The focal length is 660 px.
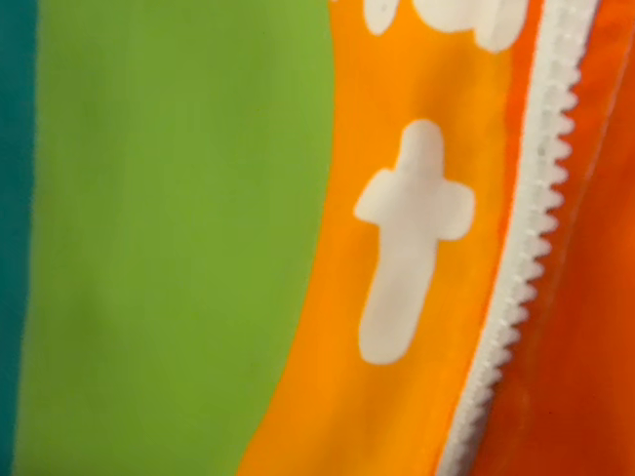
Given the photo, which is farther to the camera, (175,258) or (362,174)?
(362,174)

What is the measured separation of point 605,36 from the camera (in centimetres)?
12.0

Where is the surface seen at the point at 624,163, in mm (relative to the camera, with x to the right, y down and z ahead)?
(48, -11, 118)

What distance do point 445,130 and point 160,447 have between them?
0.06 metres

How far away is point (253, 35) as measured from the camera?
0.08m

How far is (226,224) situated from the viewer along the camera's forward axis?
7.9cm

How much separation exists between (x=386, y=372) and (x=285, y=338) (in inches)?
0.86

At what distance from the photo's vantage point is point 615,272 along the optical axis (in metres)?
0.12

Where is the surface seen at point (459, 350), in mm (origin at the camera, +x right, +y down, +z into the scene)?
(22, 17, 114)

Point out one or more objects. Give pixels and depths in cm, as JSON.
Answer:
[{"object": "white zipper", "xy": [547, 140], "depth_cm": 11.5}]

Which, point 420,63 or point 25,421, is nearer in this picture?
point 25,421

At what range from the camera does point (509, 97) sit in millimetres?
108

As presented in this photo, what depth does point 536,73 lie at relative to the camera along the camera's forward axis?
0.11 meters

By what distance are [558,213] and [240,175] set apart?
6.3cm

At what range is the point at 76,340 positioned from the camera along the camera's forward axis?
6.9 cm

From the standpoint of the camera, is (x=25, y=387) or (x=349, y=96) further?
(x=349, y=96)

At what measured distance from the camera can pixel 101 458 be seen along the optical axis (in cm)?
7.4
